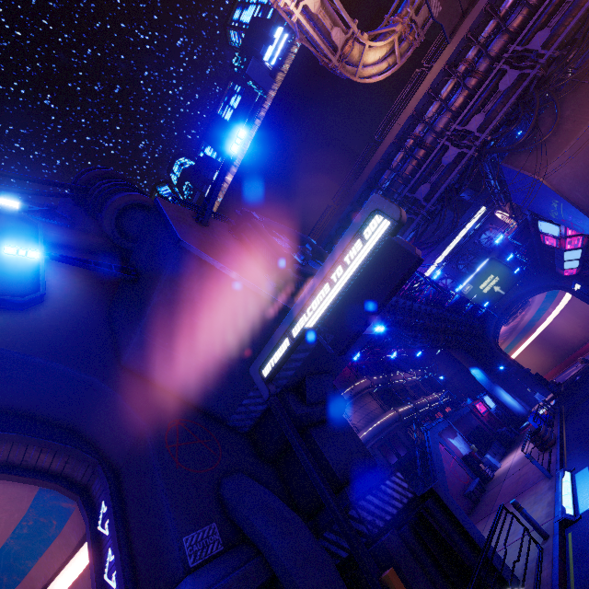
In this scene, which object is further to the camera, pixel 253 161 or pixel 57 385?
pixel 253 161

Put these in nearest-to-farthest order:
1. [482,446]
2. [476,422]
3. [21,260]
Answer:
[21,260], [482,446], [476,422]

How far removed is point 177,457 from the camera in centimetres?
846

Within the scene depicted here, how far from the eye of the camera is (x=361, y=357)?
130ft

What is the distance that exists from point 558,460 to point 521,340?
222ft

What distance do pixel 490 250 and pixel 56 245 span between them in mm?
57519

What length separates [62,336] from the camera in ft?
31.2

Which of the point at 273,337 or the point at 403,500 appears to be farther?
the point at 403,500

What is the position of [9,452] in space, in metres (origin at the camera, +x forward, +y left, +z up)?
(9.65, 9.33, -5.17)

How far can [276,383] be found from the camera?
9500mm

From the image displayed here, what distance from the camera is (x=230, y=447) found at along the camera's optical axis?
31.7 feet

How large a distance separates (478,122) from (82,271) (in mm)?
23896

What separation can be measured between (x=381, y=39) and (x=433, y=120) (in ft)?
26.1

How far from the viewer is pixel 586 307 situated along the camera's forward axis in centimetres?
4784

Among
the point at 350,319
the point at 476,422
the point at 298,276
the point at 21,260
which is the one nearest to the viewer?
the point at 350,319

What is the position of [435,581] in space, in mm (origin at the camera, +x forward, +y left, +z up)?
(6574, -3154, -6400)

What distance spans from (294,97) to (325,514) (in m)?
79.9

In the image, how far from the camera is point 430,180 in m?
20.5

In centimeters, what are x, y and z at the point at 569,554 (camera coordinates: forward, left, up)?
(771, -719, -681)

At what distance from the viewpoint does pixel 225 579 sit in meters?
6.37

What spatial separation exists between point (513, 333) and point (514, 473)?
6086 cm

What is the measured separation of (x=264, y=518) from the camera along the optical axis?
7.31 m
